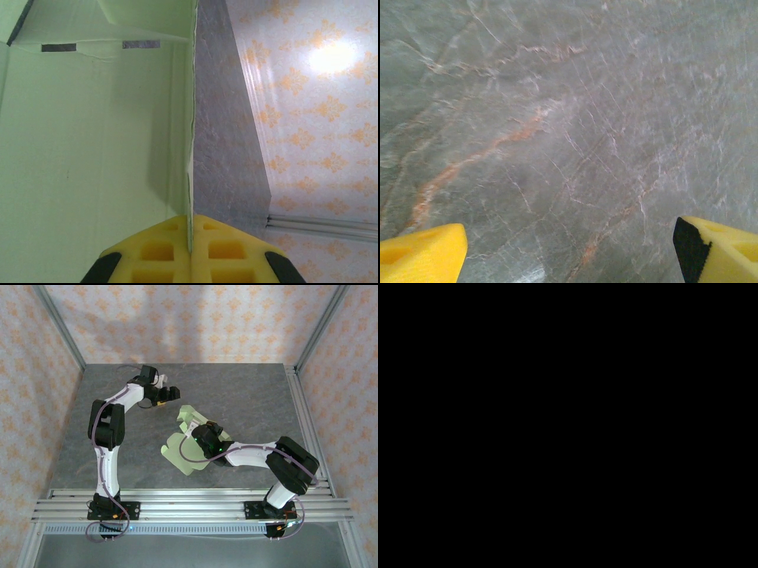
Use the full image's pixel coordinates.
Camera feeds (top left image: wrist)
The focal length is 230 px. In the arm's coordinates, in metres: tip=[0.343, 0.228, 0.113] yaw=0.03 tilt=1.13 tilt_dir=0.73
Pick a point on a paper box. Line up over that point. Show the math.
Paper box: at (89, 147)
Spot straight below the gripper: (68, 211)
Offset right in the picture ≈ 0.006 m
Offset up in the picture ≈ 0.039 m
Picture right, in the arm's axes = (cos(yaw), sin(yaw)) = (cos(0.03), sin(0.03)) = (1.000, 0.030)
Picture up, in the arm's axes = (-sin(yaw), cos(yaw)) = (-0.030, 1.000)
Move = offset right * picture right + offset up * picture up = 0.006 * (1.000, 0.030) + 0.039 * (-0.030, 1.000) = (0.005, 0.039) m
Goal = tip + move = (0.343, 0.228) + (0.005, 0.039) = (0.348, 0.267) m
Distance to move = sqrt(0.005^2 + 0.039^2) = 0.039 m
Already lined up (within 0.02 m)? 0.039 >= 0.02, so no
